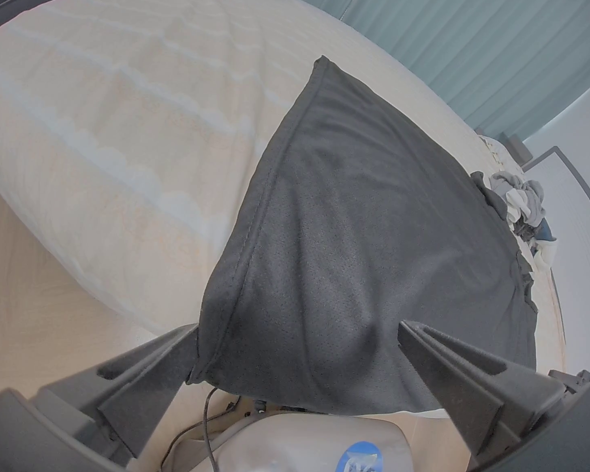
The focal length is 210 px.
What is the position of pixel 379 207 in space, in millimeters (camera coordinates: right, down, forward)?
(71, -24, 170)

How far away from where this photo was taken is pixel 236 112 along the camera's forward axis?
154 mm

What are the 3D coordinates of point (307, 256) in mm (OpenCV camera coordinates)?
(7, 12, 123)

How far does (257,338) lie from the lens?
0.331 ft

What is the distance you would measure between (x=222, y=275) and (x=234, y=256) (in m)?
0.012

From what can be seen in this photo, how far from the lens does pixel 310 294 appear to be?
116mm

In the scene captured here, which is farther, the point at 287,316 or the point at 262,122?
the point at 262,122

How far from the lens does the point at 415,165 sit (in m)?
0.248

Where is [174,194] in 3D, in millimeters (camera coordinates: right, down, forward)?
(-69, -23, 110)

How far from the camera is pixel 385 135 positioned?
244 mm

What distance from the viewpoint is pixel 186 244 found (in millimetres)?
105

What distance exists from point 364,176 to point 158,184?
0.160 m

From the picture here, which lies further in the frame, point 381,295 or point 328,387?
point 381,295

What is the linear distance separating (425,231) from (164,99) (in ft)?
0.868

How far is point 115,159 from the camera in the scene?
0.099 meters

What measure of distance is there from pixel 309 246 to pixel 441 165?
0.314 m

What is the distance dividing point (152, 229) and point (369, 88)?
383mm

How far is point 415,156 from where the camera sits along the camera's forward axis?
25.7 centimetres

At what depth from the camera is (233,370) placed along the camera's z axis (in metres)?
0.097

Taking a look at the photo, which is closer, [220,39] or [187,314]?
[187,314]

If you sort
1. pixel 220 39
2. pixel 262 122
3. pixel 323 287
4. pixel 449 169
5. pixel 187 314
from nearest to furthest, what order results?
pixel 187 314
pixel 323 287
pixel 262 122
pixel 220 39
pixel 449 169

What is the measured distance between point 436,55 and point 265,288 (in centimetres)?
181.0

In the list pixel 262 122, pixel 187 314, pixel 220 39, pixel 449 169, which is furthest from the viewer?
pixel 449 169
